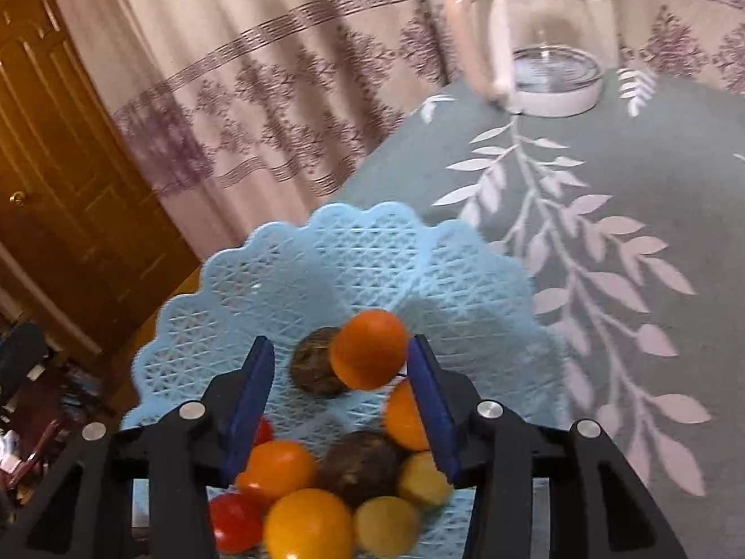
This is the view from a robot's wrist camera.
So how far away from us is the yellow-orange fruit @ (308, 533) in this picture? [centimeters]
10 cm.
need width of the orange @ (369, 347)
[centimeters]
4 cm.
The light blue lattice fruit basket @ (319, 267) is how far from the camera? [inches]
9 in.
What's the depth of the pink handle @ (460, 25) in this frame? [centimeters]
25 cm.
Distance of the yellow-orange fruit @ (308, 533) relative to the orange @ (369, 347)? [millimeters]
83 mm.
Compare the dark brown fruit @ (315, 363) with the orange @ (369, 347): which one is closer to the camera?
The orange.
